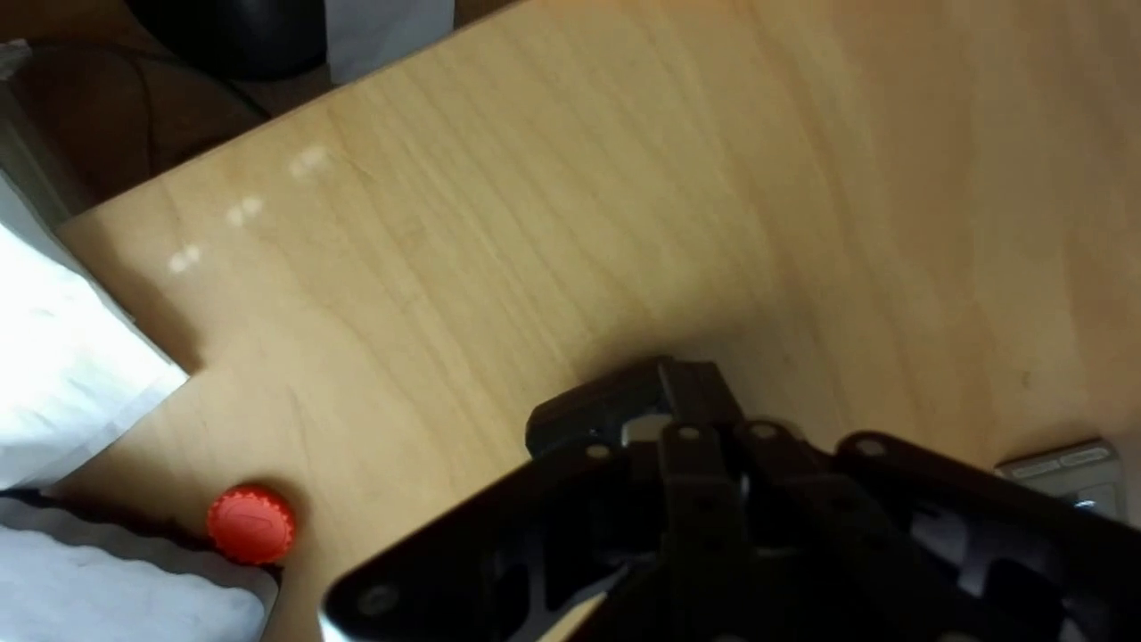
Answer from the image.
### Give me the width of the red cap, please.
Approx. 3.4 centimeters

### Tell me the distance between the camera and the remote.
Approx. 20.0 centimeters

